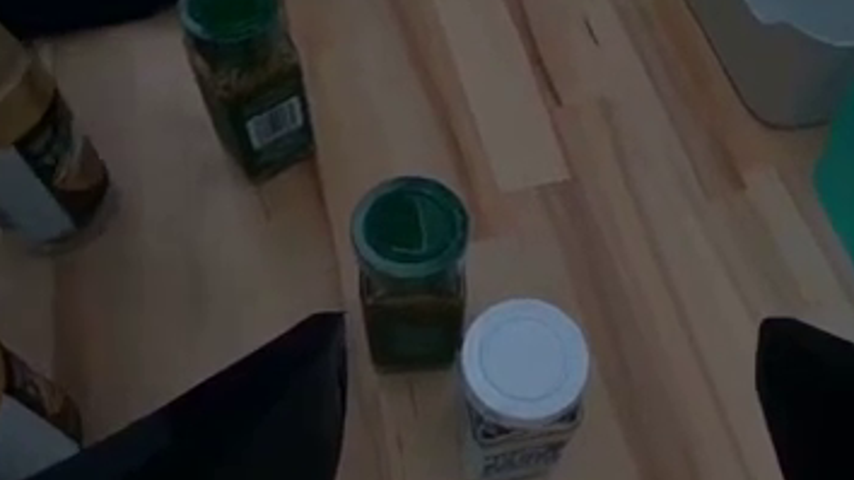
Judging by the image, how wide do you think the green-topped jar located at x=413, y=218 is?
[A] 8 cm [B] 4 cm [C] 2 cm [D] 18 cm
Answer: B
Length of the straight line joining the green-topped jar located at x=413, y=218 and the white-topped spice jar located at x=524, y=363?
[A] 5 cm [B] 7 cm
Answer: B
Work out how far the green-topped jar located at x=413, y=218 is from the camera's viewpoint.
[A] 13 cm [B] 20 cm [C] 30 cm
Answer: C
